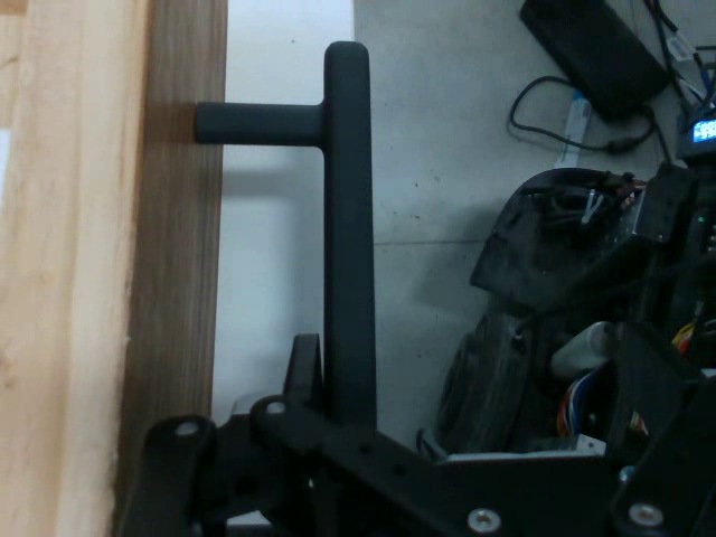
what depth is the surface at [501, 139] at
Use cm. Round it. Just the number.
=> 87
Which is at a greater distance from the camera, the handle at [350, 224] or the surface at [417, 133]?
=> surface at [417, 133]
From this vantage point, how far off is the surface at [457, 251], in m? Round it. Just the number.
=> 0.83
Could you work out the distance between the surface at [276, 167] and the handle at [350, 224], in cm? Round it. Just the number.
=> 10
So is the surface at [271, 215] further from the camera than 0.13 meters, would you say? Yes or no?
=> yes
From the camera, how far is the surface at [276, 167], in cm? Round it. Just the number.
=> 28
